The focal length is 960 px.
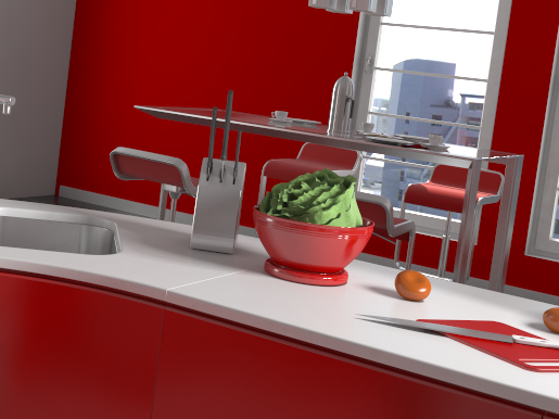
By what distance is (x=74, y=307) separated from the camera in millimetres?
1648

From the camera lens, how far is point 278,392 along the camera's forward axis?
151cm

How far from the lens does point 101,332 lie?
1.64 m

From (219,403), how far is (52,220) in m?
0.78

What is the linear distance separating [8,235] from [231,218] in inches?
21.6

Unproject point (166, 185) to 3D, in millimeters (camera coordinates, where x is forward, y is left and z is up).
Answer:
(4150, 488, 105)

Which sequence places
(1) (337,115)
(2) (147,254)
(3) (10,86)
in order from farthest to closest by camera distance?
(3) (10,86) → (1) (337,115) → (2) (147,254)

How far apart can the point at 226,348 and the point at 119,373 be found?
0.22 meters

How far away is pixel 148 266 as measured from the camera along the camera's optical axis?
1.74 metres

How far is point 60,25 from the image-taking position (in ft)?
24.9

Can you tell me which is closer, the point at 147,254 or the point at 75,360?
the point at 75,360

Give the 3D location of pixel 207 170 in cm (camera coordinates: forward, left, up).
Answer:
(198, 15, 8)

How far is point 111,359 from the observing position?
1.64 meters

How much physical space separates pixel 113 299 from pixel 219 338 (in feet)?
0.68

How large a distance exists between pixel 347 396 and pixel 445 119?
524 cm

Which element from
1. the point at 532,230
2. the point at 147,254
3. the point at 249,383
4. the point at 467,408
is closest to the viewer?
the point at 467,408

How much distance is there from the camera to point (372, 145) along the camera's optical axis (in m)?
4.17

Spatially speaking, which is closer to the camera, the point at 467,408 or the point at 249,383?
the point at 467,408

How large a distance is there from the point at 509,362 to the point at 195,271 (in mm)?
574

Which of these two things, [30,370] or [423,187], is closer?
[30,370]

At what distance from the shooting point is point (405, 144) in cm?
423

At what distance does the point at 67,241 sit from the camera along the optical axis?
7.09 ft

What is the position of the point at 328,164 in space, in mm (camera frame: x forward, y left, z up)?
(5706, -283, 266)
